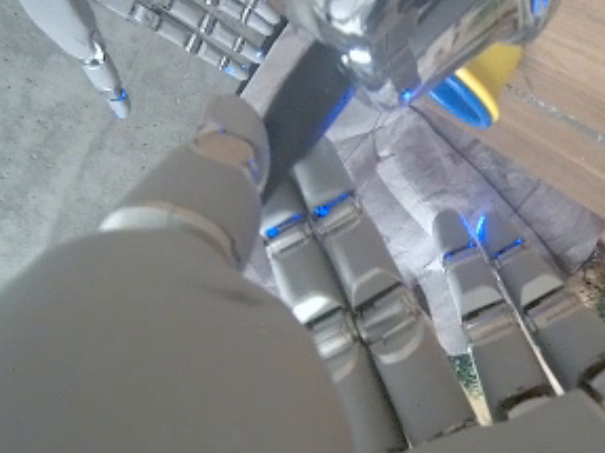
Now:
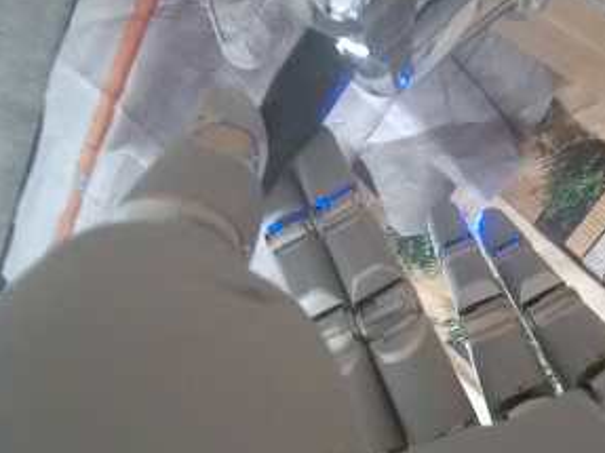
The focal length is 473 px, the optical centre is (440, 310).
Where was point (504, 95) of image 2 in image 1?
[554, 235]
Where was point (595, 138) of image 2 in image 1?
out of view
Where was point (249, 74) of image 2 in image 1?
hidden
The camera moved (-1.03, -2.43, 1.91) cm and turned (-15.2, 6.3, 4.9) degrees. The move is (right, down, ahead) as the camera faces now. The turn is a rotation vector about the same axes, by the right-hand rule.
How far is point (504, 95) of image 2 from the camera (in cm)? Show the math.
Match in image 1: (554, 235)
Lens distortion: small, but non-square pixels can throw off triangulation
Depth ≈ 59.0 cm
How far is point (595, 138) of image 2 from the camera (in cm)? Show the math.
Match in image 1: out of view, so can't triangulate
Depth ≈ 54.9 cm
